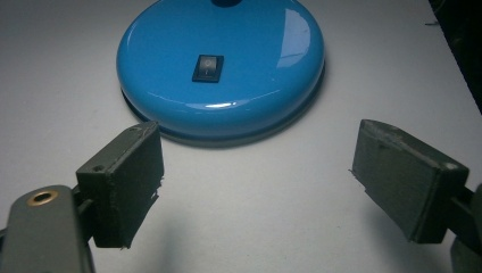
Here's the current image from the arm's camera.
- viewer distance to the black switch at (207, 67) (centimetres): 14
